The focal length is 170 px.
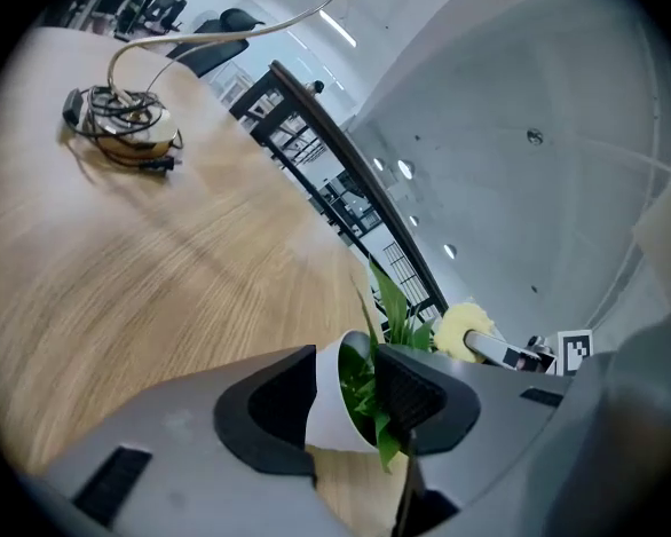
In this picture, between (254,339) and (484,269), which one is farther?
(484,269)

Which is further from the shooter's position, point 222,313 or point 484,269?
point 484,269

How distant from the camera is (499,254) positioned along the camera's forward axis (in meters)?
3.472

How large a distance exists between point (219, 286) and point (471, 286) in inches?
289.70

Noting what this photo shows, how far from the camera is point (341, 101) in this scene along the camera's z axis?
3.442 meters

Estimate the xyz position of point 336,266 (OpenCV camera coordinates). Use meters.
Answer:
(0.002, -0.007, 0.505)

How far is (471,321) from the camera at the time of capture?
198mm

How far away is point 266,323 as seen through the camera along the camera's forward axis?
202 millimetres

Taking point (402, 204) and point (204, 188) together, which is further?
point (402, 204)

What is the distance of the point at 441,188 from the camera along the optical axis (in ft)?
14.165

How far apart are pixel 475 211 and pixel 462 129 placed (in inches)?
82.28

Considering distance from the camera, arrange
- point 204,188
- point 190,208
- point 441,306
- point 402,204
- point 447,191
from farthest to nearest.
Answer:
1. point 402,204
2. point 447,191
3. point 441,306
4. point 204,188
5. point 190,208

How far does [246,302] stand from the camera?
194 mm

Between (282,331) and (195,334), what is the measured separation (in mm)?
107

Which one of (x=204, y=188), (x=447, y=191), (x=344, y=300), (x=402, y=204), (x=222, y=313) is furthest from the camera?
(x=402, y=204)

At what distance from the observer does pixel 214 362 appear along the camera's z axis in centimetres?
12.7

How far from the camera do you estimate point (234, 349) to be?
150 mm

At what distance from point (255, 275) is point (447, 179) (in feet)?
17.552

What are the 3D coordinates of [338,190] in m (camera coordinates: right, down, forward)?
(0.102, -3.365, 7.064)

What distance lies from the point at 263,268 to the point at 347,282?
29.1 cm

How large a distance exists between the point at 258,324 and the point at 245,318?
17 mm

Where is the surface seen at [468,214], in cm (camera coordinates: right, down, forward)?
(364.3, -146.0, 386.9)

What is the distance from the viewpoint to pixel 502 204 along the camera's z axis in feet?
8.498
